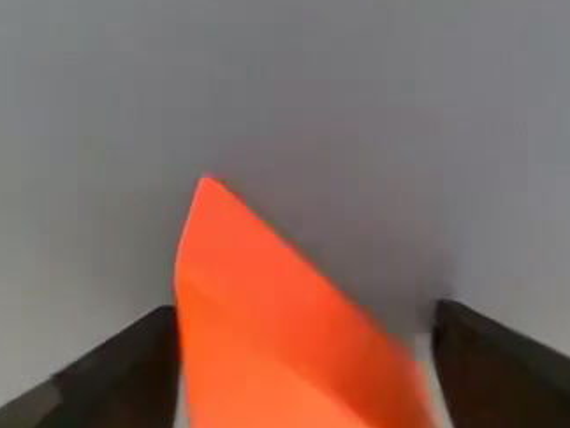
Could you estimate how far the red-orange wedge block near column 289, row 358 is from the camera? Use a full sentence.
The photo places the red-orange wedge block near column 289, row 358 at a depth of 92mm.
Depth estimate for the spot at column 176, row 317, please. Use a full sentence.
The distance from the camera to the spot at column 176, row 317 is 99mm.
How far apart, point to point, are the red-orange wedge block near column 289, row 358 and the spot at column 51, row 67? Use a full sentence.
The direct distance between the red-orange wedge block near column 289, row 358 and the spot at column 51, row 67 works out to 62mm.
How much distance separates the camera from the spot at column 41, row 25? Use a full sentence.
Along the camera's viewing axis, the spot at column 41, row 25 is 91mm out.
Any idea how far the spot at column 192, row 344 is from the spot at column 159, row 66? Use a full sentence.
The spot at column 192, row 344 and the spot at column 159, row 66 are 47mm apart.
